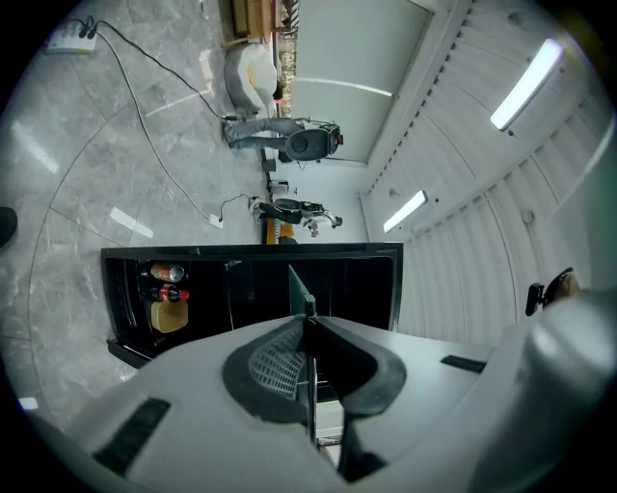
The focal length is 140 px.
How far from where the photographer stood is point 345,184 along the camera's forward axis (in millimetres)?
3719

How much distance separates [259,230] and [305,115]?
2448 millimetres

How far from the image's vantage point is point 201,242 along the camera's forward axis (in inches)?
40.08

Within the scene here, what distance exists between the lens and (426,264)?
1994 millimetres

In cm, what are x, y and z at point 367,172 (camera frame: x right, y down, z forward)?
(150.2, -184.7, 330.1)

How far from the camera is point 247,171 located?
6.672 feet

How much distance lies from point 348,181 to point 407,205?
2.02 metres

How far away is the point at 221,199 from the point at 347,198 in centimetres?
341.3

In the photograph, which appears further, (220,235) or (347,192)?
(347,192)

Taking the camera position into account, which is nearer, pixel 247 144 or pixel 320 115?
pixel 247 144

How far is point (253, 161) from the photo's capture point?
2.27 metres

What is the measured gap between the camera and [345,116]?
221.5 centimetres

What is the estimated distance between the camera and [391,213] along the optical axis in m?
2.92

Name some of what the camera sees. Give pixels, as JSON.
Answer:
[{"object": "pane", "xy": [300, 295]}]

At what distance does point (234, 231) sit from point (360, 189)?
3553mm

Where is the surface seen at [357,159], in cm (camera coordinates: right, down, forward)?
(121.1, -214.6, 319.5)

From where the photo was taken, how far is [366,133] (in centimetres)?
250.7

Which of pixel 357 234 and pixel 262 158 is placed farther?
pixel 357 234
